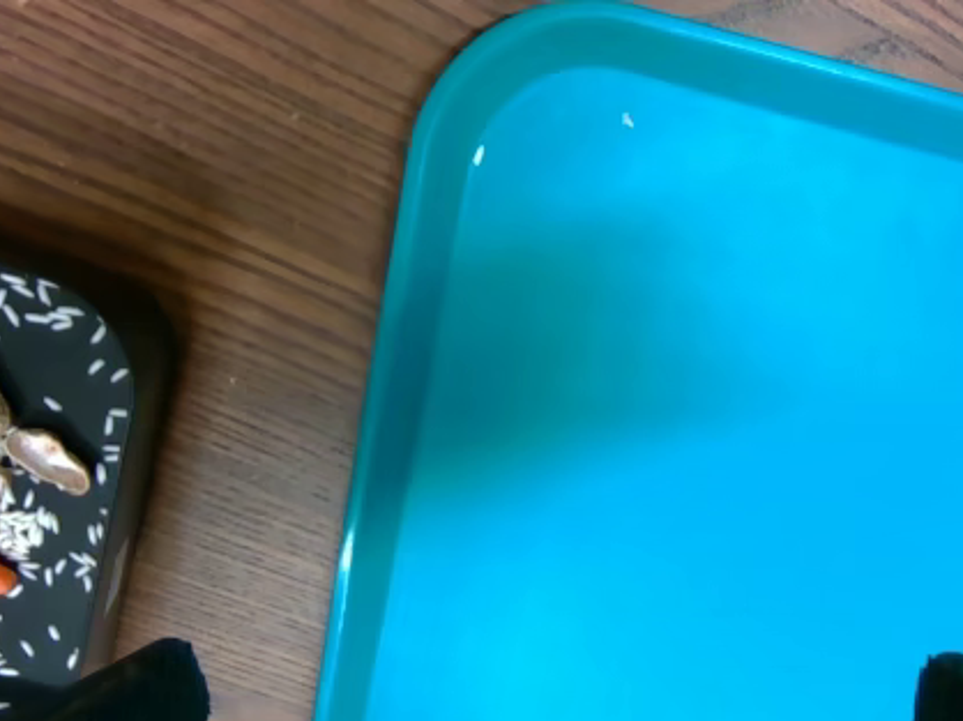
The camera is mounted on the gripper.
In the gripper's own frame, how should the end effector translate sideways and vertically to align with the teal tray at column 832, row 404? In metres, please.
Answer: Right 0.086 metres, down 0.029 metres
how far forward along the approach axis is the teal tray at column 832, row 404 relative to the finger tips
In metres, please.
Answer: 0.146 metres
